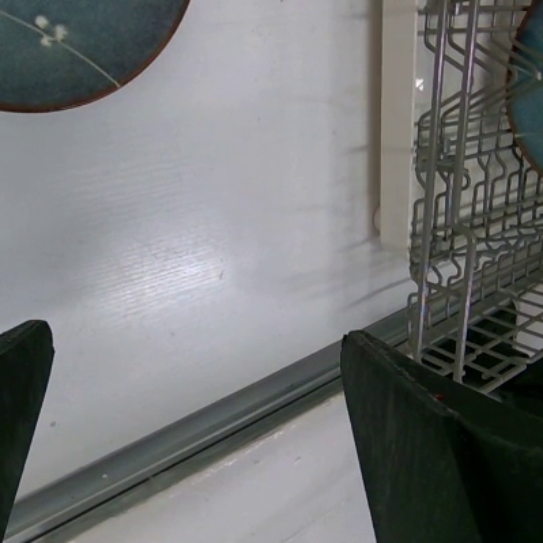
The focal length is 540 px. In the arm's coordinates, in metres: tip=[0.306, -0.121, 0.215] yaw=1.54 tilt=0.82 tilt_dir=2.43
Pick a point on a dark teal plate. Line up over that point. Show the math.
Dark teal plate: at (11, 27)
Where the gripper would land: (10, 224)
Error right in the image ≈ 0.007 m
Error up in the image ≈ 0.105 m
Image right, in the arm's axes = (cos(yaw), sin(yaw)) = (cos(1.54), sin(1.54)) = (0.031, 1.000)
Image up, in the arm's axes = (-sin(yaw), cos(yaw)) = (-1.000, 0.031)
Move = error right × image right + error up × image up = 0.007 × (0.031, 1.000) + 0.105 × (-1.000, 0.031) = (-0.105, 0.010) m
Target = tip + move = (0.306, -0.121) + (-0.105, 0.010) = (0.201, -0.111) m
Length of the move = √((-0.105)² + 0.010²) = 0.105 m
Lined up before moving (within 0.02 m)? 0.105 ≥ 0.02, so no
